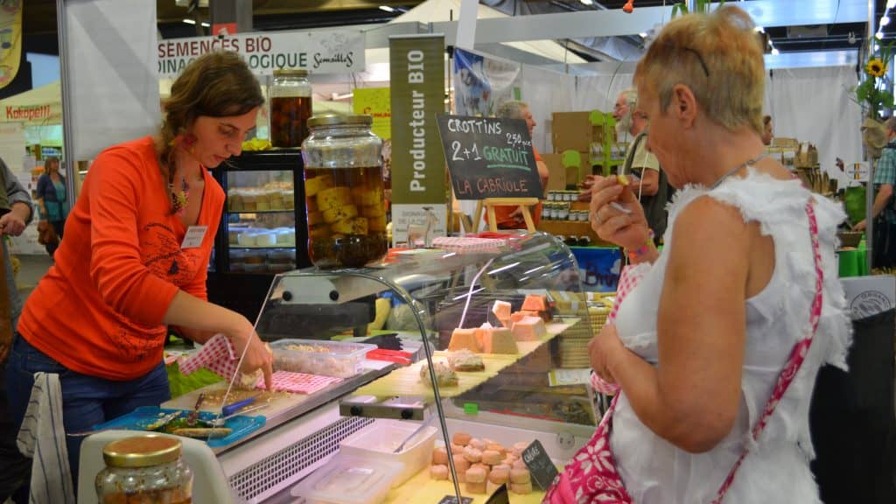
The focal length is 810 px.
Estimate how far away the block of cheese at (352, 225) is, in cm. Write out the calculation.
Edge pixels: (331, 225), (367, 225)
True size ≈ 9.4 cm
Apparent size = 367 − 331 = 36 px
Distance from the camera = focal length × true size / apparent size = 810 × 9.4 / 36 = 211.5 cm
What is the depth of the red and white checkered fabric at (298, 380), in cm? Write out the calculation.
Edge pixels: (256, 385), (341, 379)
True size ≈ 25.0 cm
Apparent size = √((341 − 256)² + (385 − 379)²) = 85 px
Distance from the camera = focal length × true size / apparent size = 810 × 25.0 / 85 = 238.2 cm
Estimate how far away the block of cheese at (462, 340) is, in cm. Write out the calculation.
Edge pixels: (447, 347), (481, 347)
True size ≈ 10.7 cm
Apparent size = 481 − 447 = 34 px
Distance from the camera = focal length × true size / apparent size = 810 × 10.7 / 34 = 254.9 cm
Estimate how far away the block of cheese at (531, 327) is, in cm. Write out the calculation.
Edge pixels: (512, 329), (546, 329)
True size ≈ 12.0 cm
Apparent size = 546 − 512 = 34 px
Distance from the camera = focal length × true size / apparent size = 810 × 12.0 / 34 = 285.9 cm
